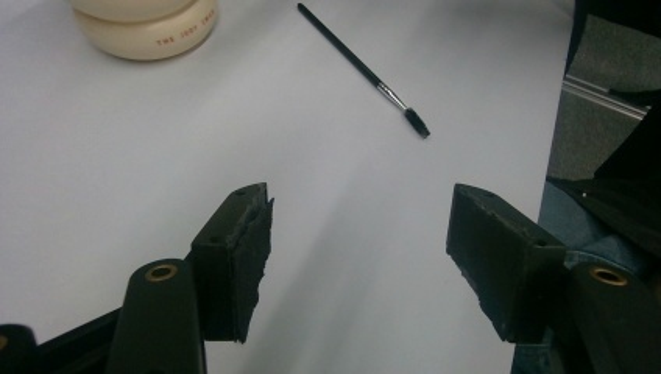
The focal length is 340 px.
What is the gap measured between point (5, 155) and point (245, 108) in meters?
0.153

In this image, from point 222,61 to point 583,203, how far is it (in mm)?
381

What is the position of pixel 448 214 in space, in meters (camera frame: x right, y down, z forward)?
(0.076, 0.018, 0.220)

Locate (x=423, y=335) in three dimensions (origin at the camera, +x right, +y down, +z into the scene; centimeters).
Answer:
(5.1, 8.1, 18.5)

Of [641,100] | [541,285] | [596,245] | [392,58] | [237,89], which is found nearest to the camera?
[541,285]

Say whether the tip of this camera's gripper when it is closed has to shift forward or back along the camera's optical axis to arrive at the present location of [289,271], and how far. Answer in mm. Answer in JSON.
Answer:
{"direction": "forward", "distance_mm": 81}

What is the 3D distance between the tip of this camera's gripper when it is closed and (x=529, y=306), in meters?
0.056

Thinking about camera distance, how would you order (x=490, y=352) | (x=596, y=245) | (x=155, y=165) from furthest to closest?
(x=596, y=245)
(x=155, y=165)
(x=490, y=352)

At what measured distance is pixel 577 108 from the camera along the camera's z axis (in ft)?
3.849

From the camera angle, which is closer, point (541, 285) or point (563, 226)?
point (541, 285)

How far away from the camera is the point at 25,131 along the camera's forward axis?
0.222m

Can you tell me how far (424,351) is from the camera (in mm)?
181

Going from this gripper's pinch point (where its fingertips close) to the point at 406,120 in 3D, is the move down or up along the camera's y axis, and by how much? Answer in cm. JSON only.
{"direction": "up", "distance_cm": 5.7}

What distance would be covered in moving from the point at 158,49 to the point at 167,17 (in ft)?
0.077

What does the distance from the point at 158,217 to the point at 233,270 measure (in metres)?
0.156

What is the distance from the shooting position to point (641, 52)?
132.9cm

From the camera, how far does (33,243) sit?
0.623 feet

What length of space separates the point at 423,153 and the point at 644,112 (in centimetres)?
141.9

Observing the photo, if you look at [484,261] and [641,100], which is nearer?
[484,261]

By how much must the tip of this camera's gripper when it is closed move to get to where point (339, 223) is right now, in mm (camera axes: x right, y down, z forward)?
(-4, 15, 97)

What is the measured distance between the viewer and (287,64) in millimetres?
268

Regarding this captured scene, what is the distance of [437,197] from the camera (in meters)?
0.225

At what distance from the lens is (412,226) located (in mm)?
214

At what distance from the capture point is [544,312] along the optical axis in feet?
0.233

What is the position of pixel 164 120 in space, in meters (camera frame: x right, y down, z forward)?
(-0.116, -0.046, 0.235)

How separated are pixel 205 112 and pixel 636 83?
63.83 inches

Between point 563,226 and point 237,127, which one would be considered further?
point 563,226
